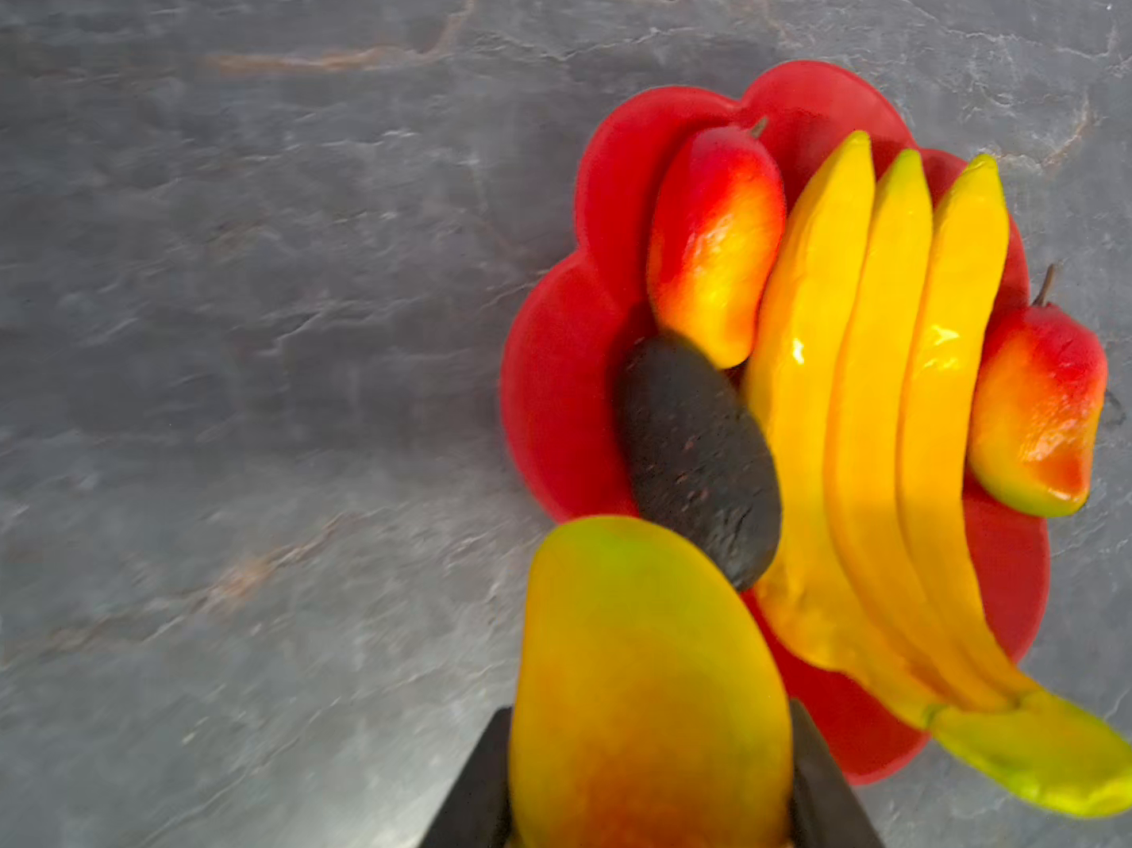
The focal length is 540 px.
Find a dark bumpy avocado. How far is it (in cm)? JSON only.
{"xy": [692, 440], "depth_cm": 18.3}
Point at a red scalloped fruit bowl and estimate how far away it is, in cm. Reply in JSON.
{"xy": [587, 315], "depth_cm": 18.7}
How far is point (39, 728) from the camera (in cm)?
15.8
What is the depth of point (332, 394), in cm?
19.2
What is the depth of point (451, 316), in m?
0.208
